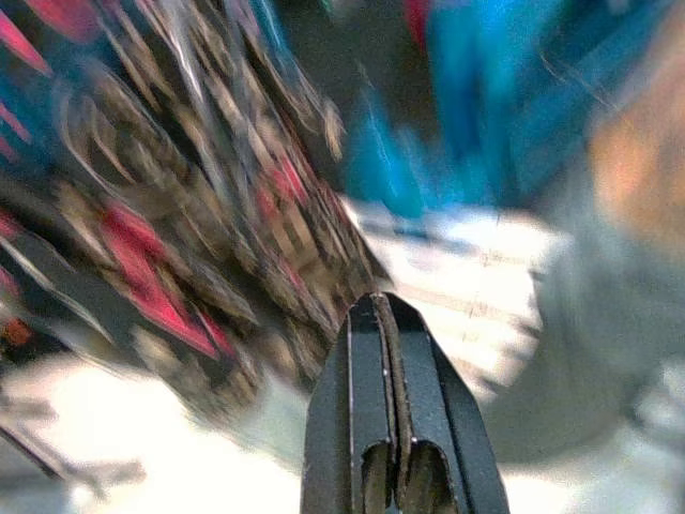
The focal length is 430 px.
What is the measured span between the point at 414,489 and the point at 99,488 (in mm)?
1080

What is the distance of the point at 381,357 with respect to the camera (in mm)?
83

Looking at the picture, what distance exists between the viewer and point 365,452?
0.220 ft

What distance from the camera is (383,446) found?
6.8 cm

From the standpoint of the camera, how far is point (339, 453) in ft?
0.222

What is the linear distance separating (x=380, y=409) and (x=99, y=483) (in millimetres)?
1084

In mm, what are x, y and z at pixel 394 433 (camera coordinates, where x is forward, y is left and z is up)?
(69, -8, -29)

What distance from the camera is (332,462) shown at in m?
0.067

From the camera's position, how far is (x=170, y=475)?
2.820ft

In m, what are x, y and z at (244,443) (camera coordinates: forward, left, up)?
(0.847, 0.196, -0.380)

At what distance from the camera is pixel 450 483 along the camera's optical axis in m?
0.066

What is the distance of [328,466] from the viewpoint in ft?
0.219

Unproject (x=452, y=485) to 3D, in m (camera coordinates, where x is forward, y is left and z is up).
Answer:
(0.065, -0.017, -0.036)

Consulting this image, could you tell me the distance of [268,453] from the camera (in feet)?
2.712
